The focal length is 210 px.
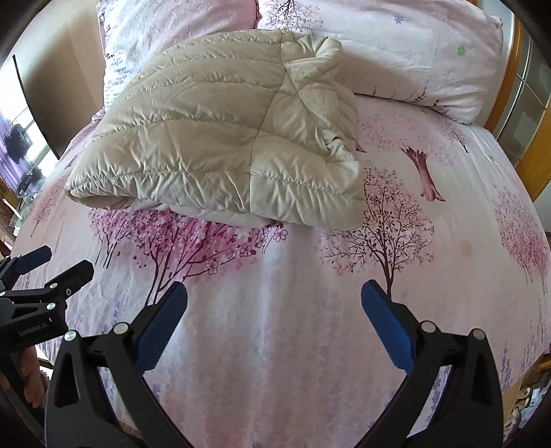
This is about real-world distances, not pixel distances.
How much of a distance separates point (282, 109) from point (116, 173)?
0.142 m

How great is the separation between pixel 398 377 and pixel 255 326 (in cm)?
10.3

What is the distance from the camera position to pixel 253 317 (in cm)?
12.5

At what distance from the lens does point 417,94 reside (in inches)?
10.71

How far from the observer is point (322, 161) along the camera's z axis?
14.7 cm

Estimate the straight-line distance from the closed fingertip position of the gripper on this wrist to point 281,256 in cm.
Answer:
2.5

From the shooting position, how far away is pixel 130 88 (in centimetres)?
14.7

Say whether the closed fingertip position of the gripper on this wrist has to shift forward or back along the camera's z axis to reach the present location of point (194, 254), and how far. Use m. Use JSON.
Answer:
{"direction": "forward", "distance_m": 0.026}

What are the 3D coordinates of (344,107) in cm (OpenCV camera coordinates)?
(8.3, -13.8, 20.8)

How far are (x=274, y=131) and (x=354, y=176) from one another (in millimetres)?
73

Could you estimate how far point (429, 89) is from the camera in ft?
0.829

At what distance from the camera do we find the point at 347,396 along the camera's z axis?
0.297 ft

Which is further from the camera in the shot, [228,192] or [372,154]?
[372,154]

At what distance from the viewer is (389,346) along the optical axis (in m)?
0.071

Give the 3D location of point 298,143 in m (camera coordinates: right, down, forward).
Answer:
(0.020, -0.065, 0.159)

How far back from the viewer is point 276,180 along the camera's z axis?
0.133 metres

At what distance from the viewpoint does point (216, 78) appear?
5.86 inches

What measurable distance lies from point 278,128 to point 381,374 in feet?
0.637

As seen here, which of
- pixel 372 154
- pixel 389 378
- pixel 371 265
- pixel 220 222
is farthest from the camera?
pixel 372 154

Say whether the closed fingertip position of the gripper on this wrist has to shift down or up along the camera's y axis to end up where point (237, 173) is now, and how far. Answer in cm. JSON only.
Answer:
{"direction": "up", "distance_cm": 7.1}

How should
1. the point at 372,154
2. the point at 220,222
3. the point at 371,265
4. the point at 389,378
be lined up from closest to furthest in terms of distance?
the point at 389,378, the point at 371,265, the point at 220,222, the point at 372,154

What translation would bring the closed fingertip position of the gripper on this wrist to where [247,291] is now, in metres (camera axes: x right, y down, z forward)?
(-0.018, 0.006, 0.006)

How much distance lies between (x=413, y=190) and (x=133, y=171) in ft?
0.818

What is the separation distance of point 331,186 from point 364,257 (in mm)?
57

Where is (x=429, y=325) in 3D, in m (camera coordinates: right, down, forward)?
(0.063, 0.040, 0.061)

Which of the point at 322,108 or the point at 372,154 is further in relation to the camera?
the point at 372,154

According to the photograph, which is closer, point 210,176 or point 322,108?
point 210,176
